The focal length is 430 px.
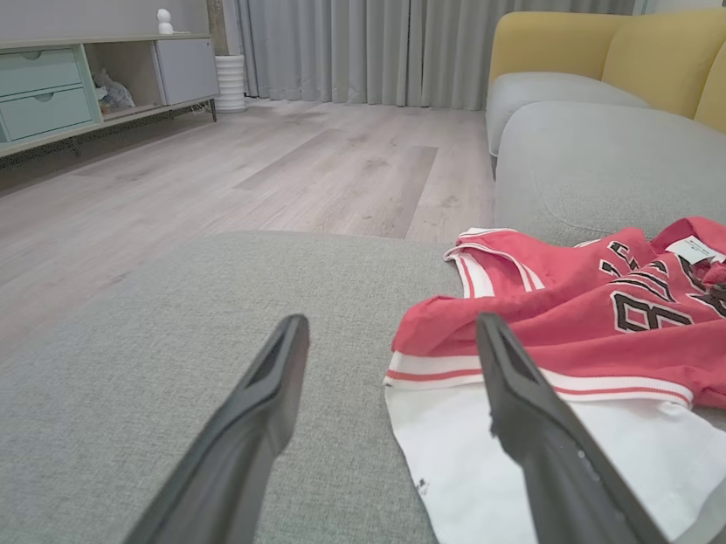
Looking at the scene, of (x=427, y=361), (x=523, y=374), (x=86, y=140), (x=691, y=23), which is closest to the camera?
(x=523, y=374)

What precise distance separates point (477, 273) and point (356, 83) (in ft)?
11.356

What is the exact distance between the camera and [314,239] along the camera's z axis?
43.7 centimetres

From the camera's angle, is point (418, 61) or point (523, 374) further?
point (418, 61)

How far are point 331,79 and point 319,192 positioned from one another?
7.311 ft

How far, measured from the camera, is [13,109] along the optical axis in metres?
1.584

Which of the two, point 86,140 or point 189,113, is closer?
point 86,140

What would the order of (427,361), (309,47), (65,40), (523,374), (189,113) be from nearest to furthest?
(523,374)
(427,361)
(65,40)
(189,113)
(309,47)

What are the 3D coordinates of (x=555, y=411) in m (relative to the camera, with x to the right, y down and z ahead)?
(0.033, 0.024, 0.070)

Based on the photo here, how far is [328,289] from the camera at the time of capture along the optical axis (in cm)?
33.0

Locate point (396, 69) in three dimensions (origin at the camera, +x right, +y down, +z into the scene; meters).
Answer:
(0.262, -1.560, 3.350)

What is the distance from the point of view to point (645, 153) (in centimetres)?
75.6

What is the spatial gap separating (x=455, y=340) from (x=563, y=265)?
0.527ft

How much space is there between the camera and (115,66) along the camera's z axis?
7.507 ft

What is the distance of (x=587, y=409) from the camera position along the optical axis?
0.200 metres

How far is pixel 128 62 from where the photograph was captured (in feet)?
7.416

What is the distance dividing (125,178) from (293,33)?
87.51 inches

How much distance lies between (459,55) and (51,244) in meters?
2.961

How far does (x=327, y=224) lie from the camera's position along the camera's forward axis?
4.510 feet

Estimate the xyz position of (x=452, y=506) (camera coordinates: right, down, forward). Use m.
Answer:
(0.036, 0.095, 0.166)

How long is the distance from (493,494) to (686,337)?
0.508ft

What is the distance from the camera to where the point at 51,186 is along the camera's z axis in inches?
66.84

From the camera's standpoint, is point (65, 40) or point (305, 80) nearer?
point (65, 40)
